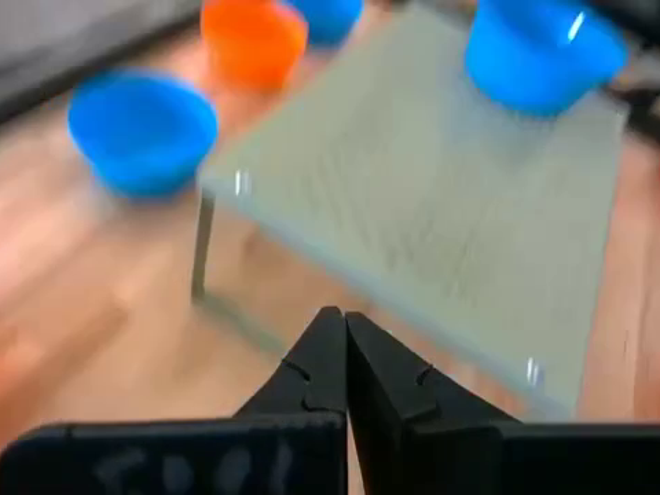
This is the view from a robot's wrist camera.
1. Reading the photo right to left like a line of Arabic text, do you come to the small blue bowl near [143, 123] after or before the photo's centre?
after
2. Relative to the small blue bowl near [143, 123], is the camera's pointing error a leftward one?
no
